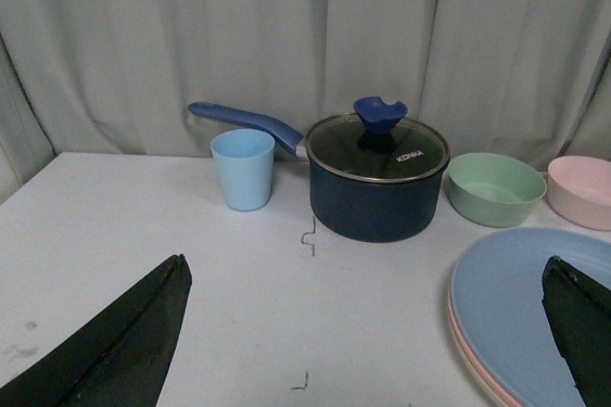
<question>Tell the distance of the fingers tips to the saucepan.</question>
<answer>Approximately 35.8cm.</answer>
